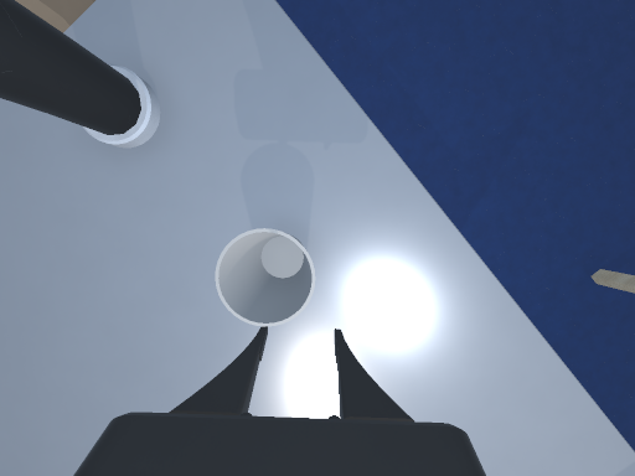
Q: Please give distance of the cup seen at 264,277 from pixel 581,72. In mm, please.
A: 1796 mm
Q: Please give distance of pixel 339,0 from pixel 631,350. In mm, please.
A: 2308 mm
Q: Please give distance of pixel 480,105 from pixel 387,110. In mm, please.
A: 448 mm
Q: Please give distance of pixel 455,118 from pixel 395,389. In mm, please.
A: 1301 mm
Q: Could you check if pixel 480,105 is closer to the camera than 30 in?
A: Nope
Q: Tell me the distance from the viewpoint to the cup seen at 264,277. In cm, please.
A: 30.9 cm
